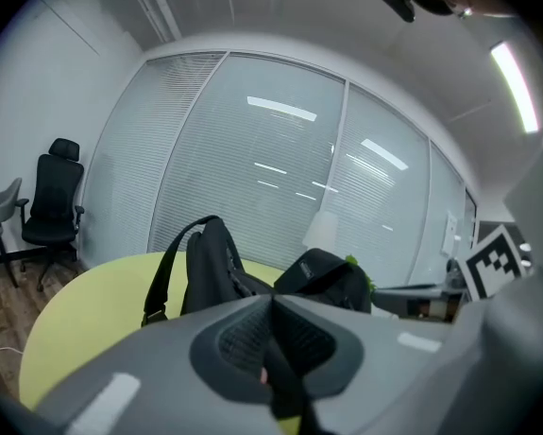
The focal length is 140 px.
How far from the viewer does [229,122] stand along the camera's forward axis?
2.851ft

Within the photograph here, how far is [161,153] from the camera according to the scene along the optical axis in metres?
0.827

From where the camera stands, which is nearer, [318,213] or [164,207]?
[318,213]

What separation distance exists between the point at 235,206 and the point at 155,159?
0.718 m

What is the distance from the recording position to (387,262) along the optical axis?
946 mm

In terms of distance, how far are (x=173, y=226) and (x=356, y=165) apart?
1.345 metres

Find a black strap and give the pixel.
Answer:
(285, 385)

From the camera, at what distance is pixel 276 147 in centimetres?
88.9

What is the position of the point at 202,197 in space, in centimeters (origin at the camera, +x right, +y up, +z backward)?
(-43.7, 13.3, -84.7)

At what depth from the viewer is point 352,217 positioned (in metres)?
0.919

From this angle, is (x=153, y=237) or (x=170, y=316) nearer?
(x=170, y=316)

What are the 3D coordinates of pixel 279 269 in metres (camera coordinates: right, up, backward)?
(0.054, -0.326, -0.848)

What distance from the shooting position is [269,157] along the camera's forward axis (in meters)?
0.884

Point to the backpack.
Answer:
[212,268]

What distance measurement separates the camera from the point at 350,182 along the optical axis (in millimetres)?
923

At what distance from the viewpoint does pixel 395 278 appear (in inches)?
37.50

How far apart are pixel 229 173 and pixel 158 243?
2.278 feet

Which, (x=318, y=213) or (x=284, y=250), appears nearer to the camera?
(x=318, y=213)

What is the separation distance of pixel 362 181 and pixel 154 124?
1657 millimetres
